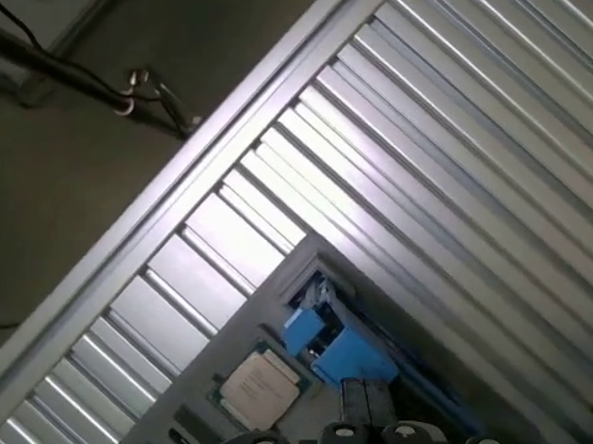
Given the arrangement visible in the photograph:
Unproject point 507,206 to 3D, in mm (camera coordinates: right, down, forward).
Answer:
(146, -11, 327)

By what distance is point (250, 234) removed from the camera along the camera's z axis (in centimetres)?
34.1

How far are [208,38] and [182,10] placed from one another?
0.096 meters

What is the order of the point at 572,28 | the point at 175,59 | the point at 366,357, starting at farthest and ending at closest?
1. the point at 175,59
2. the point at 572,28
3. the point at 366,357

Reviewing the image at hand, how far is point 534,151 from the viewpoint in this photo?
12.82 inches

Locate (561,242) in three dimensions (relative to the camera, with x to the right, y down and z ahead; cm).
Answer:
(18.3, 1.5, 32.4)

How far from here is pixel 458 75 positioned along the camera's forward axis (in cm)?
33.0

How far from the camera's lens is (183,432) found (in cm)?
31.2

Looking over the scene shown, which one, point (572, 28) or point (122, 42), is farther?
point (122, 42)

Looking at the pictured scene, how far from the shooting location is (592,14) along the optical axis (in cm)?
32.3

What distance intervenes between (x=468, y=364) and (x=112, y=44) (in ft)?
3.749

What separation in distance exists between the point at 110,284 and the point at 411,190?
221mm

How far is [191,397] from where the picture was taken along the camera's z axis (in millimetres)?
334

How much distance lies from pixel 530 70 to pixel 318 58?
0.150m

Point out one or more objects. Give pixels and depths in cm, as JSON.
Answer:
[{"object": "chip", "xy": [255, 388], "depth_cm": 31.7}]

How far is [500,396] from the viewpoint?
0.328 m

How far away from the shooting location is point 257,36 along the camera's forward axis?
1136 mm

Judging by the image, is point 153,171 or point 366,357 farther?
point 153,171
